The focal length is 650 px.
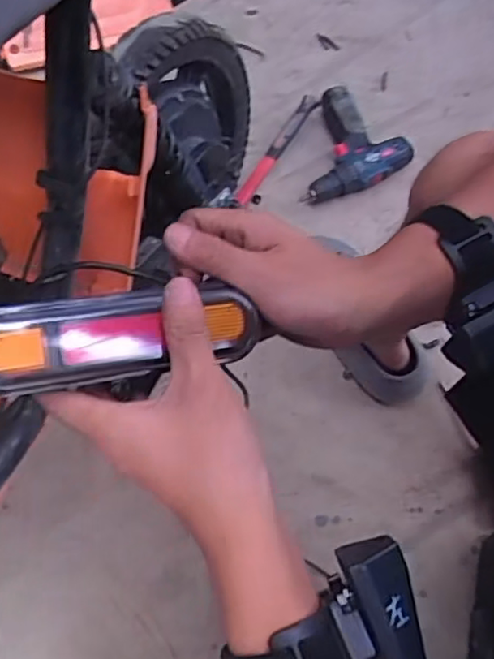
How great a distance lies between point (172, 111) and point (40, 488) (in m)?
0.50

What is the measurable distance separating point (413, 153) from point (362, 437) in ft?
1.57

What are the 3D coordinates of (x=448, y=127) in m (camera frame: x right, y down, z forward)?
(0.345, -0.346, 1.121)

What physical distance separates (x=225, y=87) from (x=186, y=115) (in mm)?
123

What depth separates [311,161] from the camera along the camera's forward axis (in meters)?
1.09

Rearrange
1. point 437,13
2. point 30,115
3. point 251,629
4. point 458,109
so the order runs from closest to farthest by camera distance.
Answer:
point 251,629 < point 30,115 < point 458,109 < point 437,13

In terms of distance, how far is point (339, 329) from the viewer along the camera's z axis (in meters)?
0.37

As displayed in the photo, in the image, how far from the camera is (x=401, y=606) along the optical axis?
1.030 feet

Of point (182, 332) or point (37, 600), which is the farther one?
point (37, 600)

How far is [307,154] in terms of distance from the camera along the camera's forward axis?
1091 millimetres

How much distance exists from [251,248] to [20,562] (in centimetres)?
62.5

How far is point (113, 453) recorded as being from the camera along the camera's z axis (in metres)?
0.31

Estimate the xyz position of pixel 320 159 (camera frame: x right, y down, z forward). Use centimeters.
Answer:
(12.3, -28.7, 109.7)

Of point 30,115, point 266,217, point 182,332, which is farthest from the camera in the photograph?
point 30,115

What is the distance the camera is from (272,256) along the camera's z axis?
35.4 cm

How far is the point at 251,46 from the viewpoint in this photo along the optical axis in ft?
4.17

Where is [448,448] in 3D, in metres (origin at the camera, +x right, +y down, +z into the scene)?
(0.256, 0.151, 0.846)

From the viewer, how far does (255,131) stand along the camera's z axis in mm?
1137

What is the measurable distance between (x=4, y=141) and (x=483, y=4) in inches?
42.08

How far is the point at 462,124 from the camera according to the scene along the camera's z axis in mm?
1126

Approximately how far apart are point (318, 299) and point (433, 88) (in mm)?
956

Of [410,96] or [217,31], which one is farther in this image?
[410,96]

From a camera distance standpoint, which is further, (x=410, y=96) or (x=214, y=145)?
(x=410, y=96)
